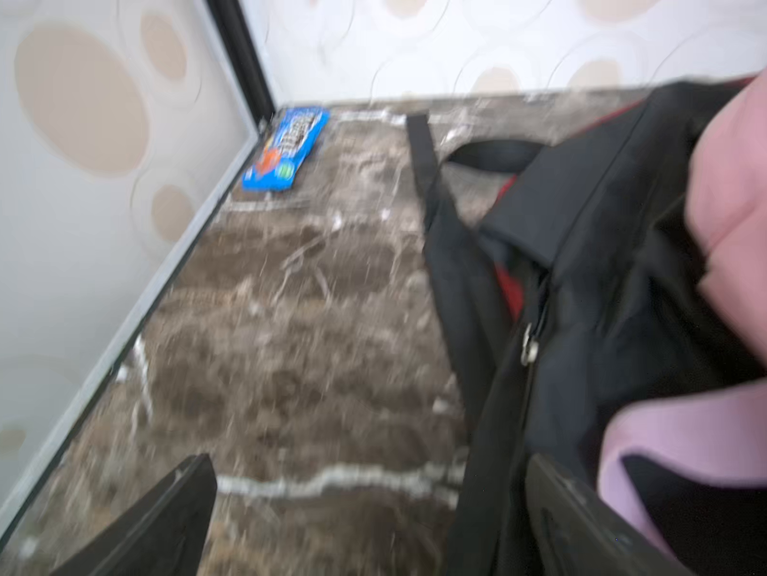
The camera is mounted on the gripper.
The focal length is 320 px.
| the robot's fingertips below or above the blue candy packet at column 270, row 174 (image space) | Below. |
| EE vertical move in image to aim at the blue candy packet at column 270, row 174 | Up. |
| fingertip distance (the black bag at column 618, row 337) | 12.2 centimeters. |
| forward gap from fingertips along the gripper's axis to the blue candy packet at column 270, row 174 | 27.8 centimeters. |
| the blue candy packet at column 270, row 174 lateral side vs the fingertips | Left. |
